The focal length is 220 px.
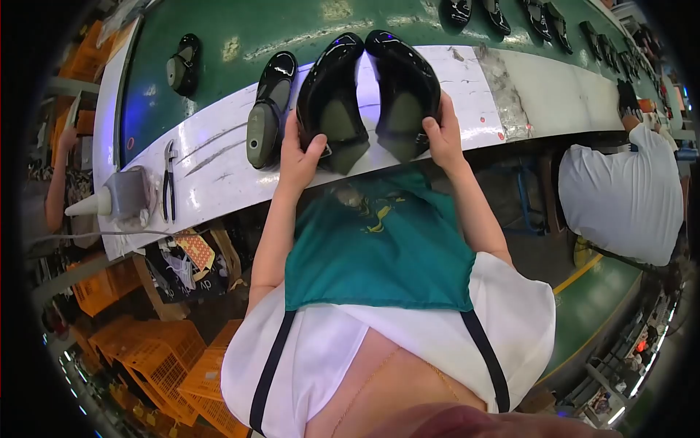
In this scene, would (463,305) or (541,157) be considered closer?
(463,305)

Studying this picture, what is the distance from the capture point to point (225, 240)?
2.156 ft

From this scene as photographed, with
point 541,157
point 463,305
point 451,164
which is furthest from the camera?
point 541,157

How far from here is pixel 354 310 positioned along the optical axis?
0.691 ft

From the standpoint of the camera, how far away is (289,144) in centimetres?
28.9

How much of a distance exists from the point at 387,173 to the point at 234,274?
603 millimetres

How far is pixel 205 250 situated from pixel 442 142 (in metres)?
0.651

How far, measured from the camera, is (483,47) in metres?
0.361

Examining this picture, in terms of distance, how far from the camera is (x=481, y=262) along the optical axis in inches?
11.57

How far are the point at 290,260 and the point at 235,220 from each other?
627 mm

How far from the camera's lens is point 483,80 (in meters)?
0.380

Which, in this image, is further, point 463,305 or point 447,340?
point 463,305

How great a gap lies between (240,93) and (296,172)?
10.00 inches

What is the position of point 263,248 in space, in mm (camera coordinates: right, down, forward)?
(-179, 58, 364)

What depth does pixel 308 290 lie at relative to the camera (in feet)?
0.795

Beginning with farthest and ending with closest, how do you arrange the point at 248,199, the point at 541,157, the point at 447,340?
the point at 541,157 → the point at 248,199 → the point at 447,340

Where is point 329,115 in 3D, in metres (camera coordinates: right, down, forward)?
(-0.043, -0.120, 0.248)

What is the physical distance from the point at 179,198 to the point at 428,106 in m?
0.541

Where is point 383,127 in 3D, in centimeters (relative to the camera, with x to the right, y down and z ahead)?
(2.4, -11.9, 28.6)

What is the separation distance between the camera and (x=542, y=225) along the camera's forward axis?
0.767 meters

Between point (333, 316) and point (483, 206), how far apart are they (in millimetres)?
283

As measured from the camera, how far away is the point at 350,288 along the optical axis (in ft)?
0.768

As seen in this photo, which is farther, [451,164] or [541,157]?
[541,157]
